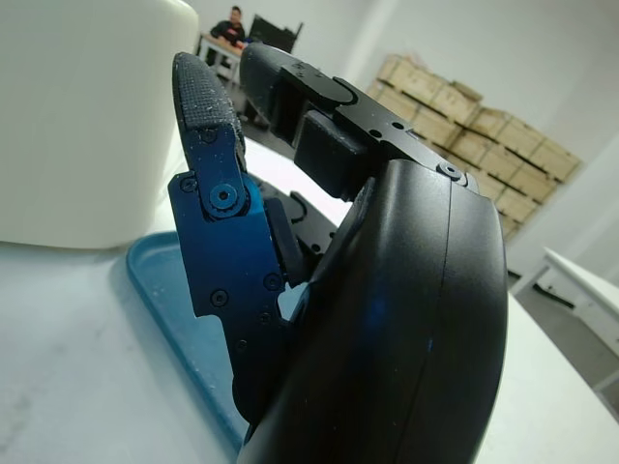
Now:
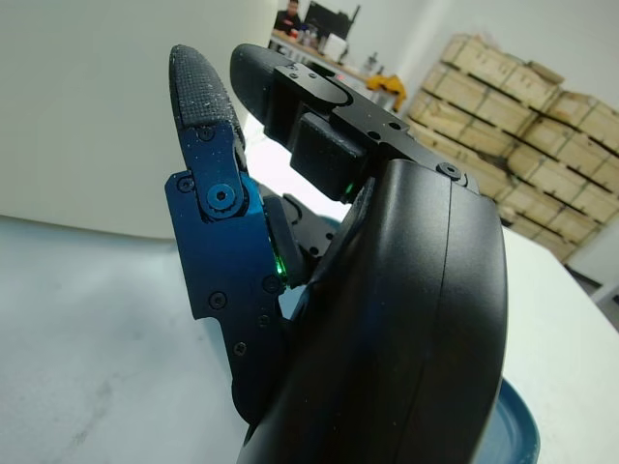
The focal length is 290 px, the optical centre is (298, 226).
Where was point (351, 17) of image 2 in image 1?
[295, 34]
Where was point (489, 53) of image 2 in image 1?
[419, 73]
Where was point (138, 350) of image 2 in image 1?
[60, 363]
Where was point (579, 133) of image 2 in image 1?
[497, 144]
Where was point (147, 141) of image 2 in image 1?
[66, 149]
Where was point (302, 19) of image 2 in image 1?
[247, 32]
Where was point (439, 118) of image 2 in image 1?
hidden
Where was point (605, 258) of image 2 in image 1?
[525, 253]
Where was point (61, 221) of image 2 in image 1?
out of view
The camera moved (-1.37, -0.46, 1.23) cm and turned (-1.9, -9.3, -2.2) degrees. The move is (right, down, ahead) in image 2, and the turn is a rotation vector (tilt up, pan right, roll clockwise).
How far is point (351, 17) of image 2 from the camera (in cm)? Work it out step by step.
In image 1: (295, 34)
Lens distortion: small
Corrected for the turn = (295, 34) rotated by (1.9, 9.3, 2.2) degrees = (351, 18)
Disparity in y = 18 - 17 = 1 px, too small to triangulate
Depth by eye ≈ 320.2 cm
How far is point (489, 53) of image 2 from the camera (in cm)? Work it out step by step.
In image 1: (419, 73)
Lens distortion: small
Corrected for the turn = (419, 73) rotated by (1.9, 9.3, 2.2) degrees = (489, 52)
Disparity in y = 52 - 53 = -1 px, too small to triangulate
Depth by eye ≈ 259.9 cm
